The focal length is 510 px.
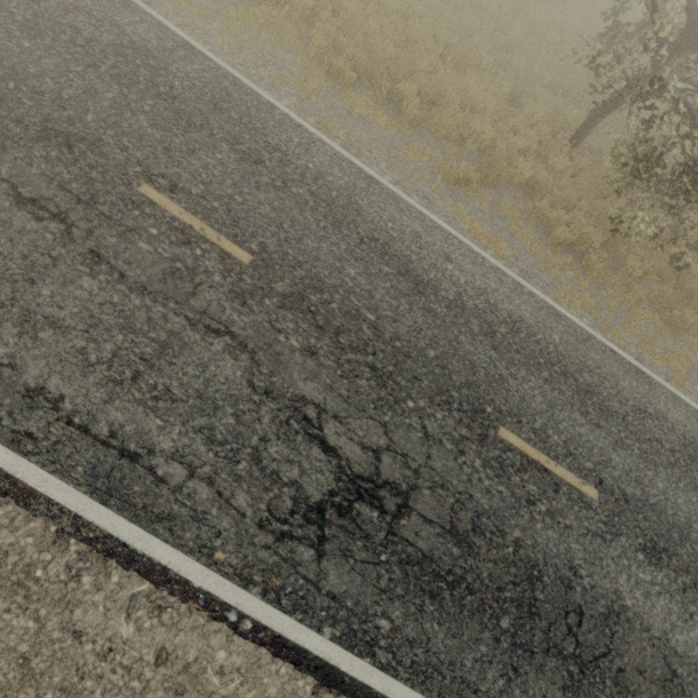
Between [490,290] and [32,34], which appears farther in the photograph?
[490,290]

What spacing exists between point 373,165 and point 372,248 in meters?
2.48

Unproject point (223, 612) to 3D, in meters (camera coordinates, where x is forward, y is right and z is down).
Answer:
(4.44, -1.17, 2.44)

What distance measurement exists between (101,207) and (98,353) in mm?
1986

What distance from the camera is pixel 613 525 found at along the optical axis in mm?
7345

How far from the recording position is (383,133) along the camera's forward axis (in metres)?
10.6

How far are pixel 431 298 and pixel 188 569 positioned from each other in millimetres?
5342

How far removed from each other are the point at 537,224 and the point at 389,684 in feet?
31.7

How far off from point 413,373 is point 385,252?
2188 millimetres

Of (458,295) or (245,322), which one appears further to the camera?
(458,295)

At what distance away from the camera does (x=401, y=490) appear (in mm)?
5947

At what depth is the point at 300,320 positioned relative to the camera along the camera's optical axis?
6.55 meters

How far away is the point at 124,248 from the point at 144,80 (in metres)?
3.28

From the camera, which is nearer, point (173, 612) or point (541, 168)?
point (173, 612)

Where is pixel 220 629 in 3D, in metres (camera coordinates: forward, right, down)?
(4.39, -1.19, 2.59)

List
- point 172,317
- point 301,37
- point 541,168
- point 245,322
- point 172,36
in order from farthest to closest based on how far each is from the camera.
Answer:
point 541,168, point 301,37, point 172,36, point 245,322, point 172,317

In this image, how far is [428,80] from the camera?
1236 cm

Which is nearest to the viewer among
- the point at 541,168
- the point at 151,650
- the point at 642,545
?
the point at 151,650

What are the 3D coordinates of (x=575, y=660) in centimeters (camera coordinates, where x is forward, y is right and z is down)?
(590, 260, 363)

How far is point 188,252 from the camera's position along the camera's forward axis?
20.6 ft

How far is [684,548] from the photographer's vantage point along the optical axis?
7.82 metres

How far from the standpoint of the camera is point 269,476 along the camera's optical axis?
526cm

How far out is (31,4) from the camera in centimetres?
731
